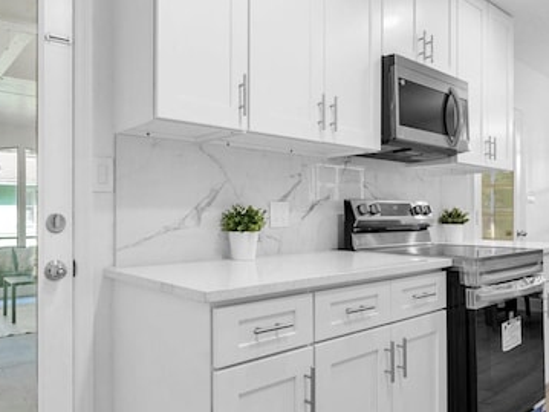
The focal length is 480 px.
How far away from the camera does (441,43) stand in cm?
282

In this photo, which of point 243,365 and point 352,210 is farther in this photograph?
point 352,210

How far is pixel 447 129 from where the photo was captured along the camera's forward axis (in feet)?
8.79

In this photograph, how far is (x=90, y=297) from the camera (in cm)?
166

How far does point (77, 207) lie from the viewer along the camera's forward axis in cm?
164

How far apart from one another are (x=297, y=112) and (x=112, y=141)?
74 cm

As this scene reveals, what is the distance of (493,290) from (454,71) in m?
1.37

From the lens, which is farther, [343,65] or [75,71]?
[343,65]

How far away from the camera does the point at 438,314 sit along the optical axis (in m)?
2.07

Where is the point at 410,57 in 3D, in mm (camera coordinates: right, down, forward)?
(691, -767, 2601)

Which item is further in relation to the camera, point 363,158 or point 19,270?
point 363,158

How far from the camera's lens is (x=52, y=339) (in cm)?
157

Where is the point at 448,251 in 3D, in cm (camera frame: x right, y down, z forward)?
(85, 23, 249)

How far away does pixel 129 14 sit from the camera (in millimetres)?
1644

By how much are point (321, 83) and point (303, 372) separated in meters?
1.18

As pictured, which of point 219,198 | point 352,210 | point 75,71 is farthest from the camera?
point 352,210

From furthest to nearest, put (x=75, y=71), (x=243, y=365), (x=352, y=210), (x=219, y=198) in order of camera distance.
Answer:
(x=352, y=210)
(x=219, y=198)
(x=75, y=71)
(x=243, y=365)

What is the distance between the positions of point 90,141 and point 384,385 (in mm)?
1376

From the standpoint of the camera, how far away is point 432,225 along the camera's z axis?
3.36 m

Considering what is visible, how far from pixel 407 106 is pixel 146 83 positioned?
1402 millimetres

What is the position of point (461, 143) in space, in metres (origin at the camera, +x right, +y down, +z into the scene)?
(1.01, -0.34, 2.80)

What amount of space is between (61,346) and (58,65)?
0.98 meters

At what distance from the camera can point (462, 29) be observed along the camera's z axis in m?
3.01
